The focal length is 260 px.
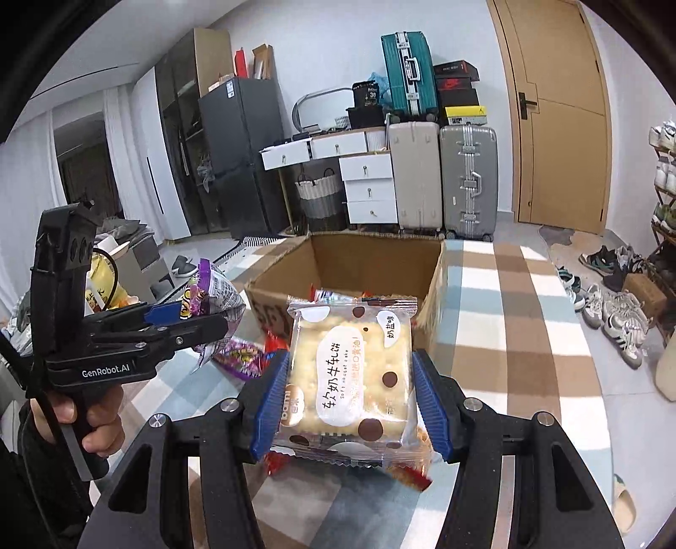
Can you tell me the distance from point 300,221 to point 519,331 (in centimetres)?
207.7

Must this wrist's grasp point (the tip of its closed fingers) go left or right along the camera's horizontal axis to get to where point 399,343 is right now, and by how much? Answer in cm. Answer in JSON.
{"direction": "right", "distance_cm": 2.1}

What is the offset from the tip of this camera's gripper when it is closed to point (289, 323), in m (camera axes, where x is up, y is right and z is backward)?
(0.005, -0.062, -0.125)

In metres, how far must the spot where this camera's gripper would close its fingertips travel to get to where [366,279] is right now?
0.26

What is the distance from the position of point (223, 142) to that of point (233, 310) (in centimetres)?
226.8

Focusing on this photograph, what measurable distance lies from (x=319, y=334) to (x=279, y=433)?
0.165 feet

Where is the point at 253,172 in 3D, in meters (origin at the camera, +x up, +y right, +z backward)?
(0.971, -0.781, -1.834)

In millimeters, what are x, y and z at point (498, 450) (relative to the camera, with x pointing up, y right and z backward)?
(-43, 41, -53)

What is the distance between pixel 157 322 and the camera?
183 mm

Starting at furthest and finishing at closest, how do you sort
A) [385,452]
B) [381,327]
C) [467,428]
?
[381,327] → [385,452] → [467,428]

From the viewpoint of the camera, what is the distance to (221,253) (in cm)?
211.8

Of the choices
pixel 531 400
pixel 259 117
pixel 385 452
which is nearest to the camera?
pixel 385 452

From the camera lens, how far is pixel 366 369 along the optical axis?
10.8 centimetres

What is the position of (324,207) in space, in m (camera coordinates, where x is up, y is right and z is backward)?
(0.634, -0.195, -1.859)

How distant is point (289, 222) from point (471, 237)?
58.82 inches

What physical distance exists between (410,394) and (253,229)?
2336 mm

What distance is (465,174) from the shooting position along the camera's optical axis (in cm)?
132.0

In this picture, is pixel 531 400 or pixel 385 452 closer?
pixel 385 452

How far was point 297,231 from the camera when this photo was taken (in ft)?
6.92

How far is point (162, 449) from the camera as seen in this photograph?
0.159ft

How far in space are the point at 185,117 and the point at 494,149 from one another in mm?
2714

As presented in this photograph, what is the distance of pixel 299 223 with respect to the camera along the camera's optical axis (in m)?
2.14

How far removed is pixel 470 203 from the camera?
1.40 metres

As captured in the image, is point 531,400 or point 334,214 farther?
point 334,214

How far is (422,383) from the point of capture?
3.82 inches

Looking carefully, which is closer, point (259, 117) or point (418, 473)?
point (418, 473)

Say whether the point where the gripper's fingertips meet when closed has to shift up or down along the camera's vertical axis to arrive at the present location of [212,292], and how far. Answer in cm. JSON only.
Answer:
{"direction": "up", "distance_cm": 3.7}
